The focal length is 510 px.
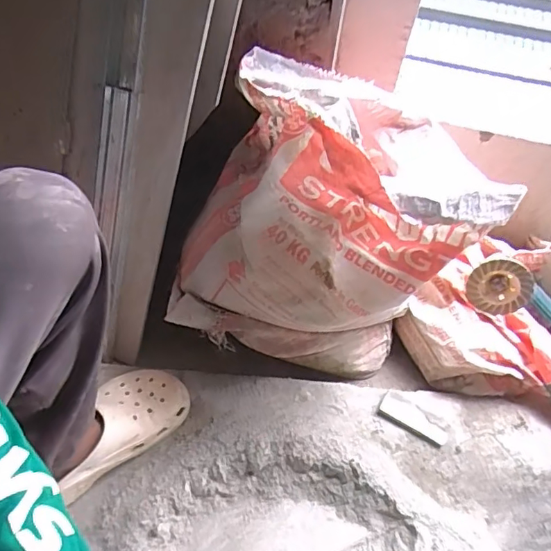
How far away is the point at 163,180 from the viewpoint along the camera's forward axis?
2.368ft

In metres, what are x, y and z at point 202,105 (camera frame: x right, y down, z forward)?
(-0.099, -0.234, 0.703)

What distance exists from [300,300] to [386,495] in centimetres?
27.6

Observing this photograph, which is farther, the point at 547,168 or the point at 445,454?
the point at 547,168

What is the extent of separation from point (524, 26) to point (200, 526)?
2022mm

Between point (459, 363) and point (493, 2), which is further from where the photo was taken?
point (493, 2)

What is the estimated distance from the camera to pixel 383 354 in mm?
842

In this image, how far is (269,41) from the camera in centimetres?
69.7

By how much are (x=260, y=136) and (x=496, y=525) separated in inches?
23.59

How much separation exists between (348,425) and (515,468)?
0.810ft

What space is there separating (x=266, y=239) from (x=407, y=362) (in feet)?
1.22

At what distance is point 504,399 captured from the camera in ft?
2.68

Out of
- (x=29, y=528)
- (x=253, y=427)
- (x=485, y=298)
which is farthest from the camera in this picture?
(x=485, y=298)

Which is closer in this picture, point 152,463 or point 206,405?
point 152,463

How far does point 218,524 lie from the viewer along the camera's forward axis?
645mm

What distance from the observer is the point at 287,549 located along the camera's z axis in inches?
24.77

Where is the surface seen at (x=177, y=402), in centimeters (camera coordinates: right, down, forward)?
(-13.6, 17.7, 71.4)

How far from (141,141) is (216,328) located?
10.83 inches

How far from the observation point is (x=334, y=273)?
624 mm

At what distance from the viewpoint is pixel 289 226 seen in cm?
62.5

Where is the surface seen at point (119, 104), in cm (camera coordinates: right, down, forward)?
(-20.4, -22.3, 66.8)

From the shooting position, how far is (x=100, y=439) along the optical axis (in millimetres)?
639

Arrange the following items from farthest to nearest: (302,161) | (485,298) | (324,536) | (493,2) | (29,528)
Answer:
(493,2) → (485,298) → (324,536) → (302,161) → (29,528)
